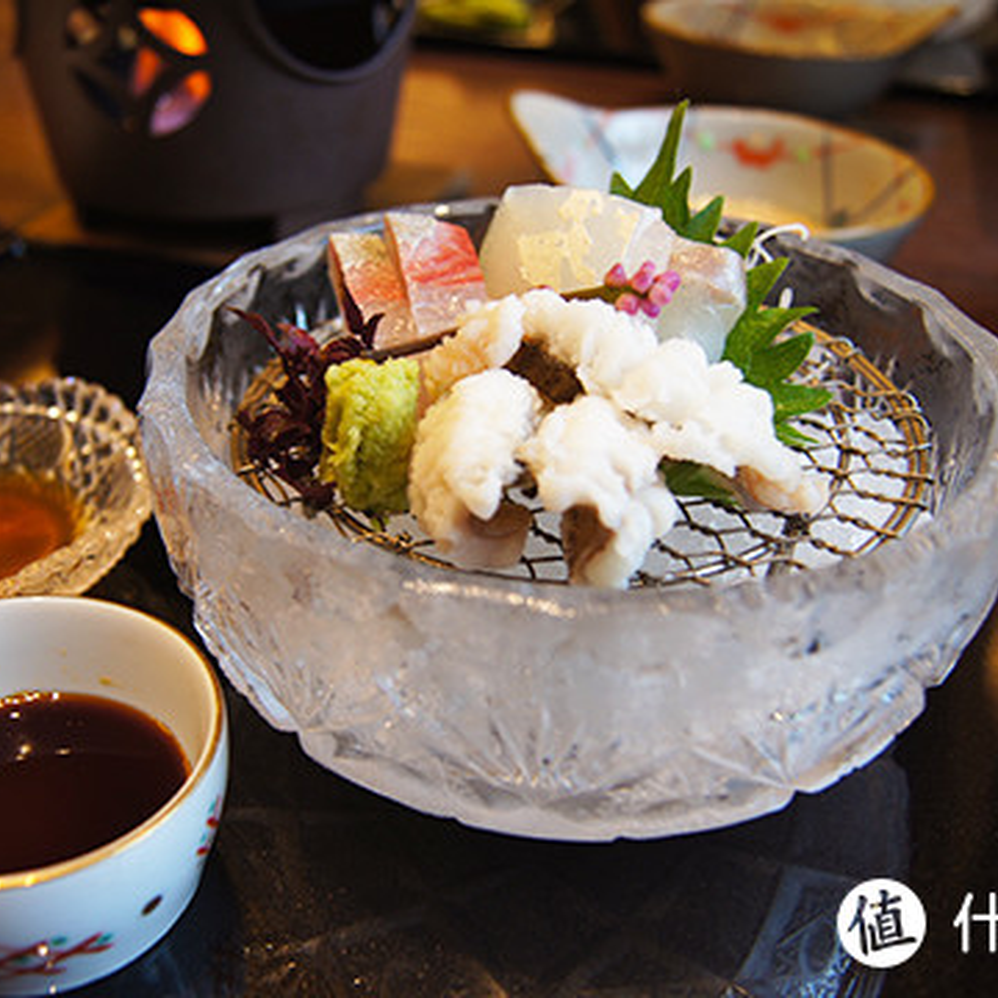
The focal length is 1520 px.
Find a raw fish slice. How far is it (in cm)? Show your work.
Location: (472, 469)
Endpoints: (461, 564), (483, 372)
Size in the image = √((483 − 461)² + (564 − 372)²) = 193 px
Real size ≈ 3.5 cm
Distance = focal length × real size ÷ size in the image = 1520 × 3.5 ÷ 193 = 27.6 cm
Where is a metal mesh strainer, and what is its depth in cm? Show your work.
Location: (713, 530)
Endpoints: (253, 486), (930, 469)
Size in the image = √((930 − 253)² + (486 − 469)²) = 677 px
Real size ≈ 14.6 cm
Distance = focal length × real size ÷ size in the image = 1520 × 14.6 ÷ 677 = 32.8 cm
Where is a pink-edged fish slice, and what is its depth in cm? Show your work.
Location: (436, 270)
Endpoints: (411, 212), (456, 325)
Size in the image = √((456 − 411)² + (325 − 212)²) = 122 px
Real size ≈ 2.7 cm
Distance = focal length × real size ÷ size in the image = 1520 × 2.7 ÷ 122 = 33.6 cm
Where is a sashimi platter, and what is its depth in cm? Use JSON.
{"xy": [580, 505], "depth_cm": 27.7}
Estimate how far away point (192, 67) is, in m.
0.48
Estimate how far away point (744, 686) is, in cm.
25.9
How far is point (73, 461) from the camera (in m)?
0.41
